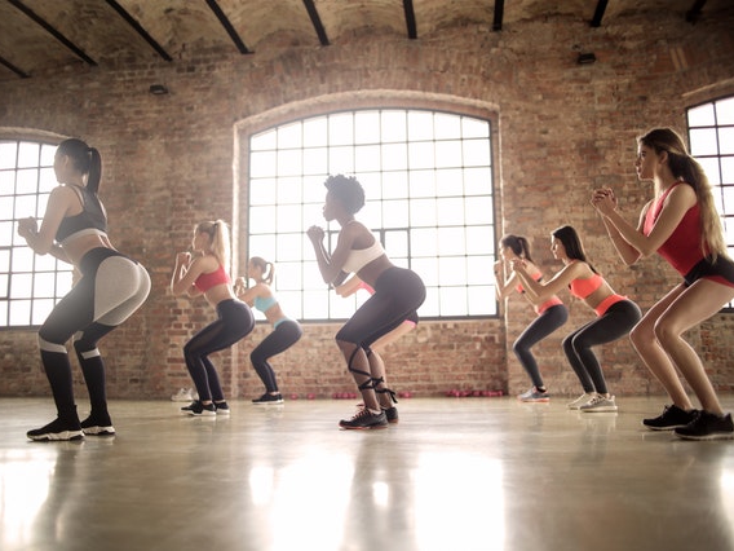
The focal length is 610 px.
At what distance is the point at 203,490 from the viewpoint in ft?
5.58

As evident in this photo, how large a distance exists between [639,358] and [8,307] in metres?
8.51

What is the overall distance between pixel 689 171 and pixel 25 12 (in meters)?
7.52

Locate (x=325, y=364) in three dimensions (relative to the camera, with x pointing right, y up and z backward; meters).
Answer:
(-0.53, -1.12, -7.75)

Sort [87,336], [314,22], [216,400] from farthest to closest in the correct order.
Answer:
[314,22], [216,400], [87,336]

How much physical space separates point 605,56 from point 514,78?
1.15m

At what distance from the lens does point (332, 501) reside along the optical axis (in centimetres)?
155

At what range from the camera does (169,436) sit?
10.6 feet

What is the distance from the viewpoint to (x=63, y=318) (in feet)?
10.0

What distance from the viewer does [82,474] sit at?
2004 mm

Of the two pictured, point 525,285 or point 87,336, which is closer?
point 87,336

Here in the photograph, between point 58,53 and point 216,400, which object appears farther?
point 58,53

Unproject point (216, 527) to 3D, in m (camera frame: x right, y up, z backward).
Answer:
(-0.32, -0.54, -1.30)

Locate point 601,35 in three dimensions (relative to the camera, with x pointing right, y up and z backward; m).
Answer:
(2.95, 3.02, -7.78)

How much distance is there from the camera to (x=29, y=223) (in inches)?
122

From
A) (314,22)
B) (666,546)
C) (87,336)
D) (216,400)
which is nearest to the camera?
(666,546)

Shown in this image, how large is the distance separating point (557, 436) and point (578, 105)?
5.74m

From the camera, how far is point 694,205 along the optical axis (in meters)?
2.92

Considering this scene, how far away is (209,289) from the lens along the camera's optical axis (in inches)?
193

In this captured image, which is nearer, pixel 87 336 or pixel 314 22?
pixel 87 336

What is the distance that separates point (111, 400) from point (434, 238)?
4573 millimetres

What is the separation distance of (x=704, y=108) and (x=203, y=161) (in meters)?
6.52

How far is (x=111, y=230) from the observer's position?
8247mm
